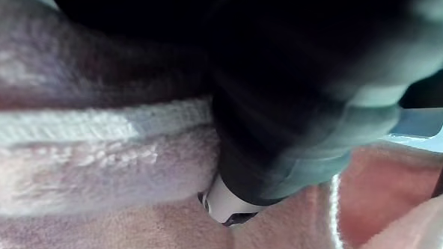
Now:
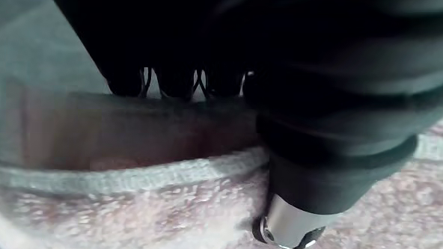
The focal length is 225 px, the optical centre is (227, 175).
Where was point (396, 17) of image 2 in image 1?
on the gripper
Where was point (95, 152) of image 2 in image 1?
out of view
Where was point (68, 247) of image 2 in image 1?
out of view
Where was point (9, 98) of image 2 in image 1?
out of view
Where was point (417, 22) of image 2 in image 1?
on the gripper
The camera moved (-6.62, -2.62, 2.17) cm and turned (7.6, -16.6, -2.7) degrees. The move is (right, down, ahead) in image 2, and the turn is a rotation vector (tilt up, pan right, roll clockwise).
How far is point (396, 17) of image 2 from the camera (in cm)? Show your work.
Same point in image 1: it moves with the camera, so can't triangulate
Estimated depth ~ 4.0 cm
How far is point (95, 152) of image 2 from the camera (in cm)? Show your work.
Same point in image 1: out of view, so can't triangulate
Estimated depth ~ 13.8 cm
